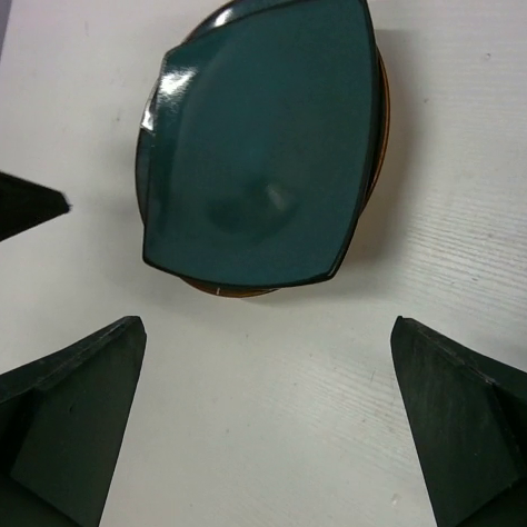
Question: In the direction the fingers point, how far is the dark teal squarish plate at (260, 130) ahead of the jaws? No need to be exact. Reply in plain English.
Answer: The fingertips would draw level with the dark teal squarish plate at (260, 130) after a forward move of 7 in.

